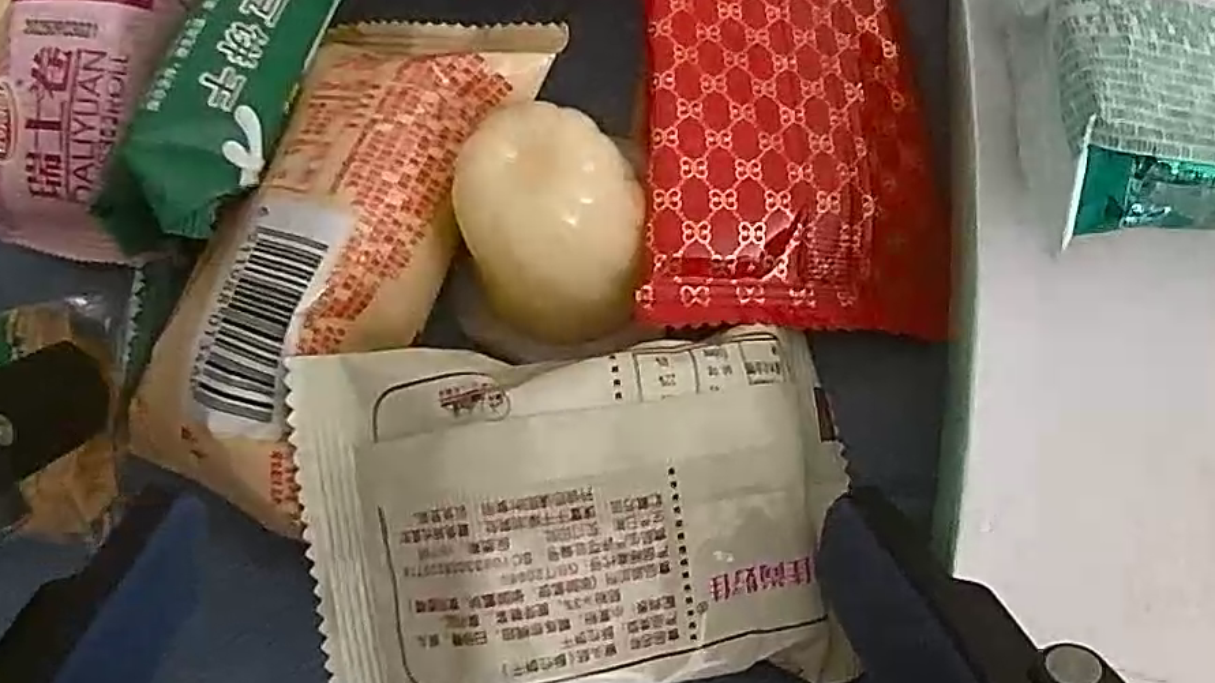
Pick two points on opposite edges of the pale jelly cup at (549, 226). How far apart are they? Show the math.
Real size ≈ 3.0 cm
Endpoints: (456, 223), (643, 231)
Size in the image = √((643 - 456)² + (231 - 223)²) = 187 px
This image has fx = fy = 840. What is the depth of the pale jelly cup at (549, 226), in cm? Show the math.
Depth = focal length · real size / size in the image = 840 · 3.0 / 187 = 13.5 cm
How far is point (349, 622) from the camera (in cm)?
11.3
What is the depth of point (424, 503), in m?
0.113
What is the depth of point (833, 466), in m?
0.117
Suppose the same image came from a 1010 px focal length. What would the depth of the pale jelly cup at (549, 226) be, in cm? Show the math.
Depth = focal length · real size / size in the image = 1010 · 3.0 / 187 = 16.2 cm
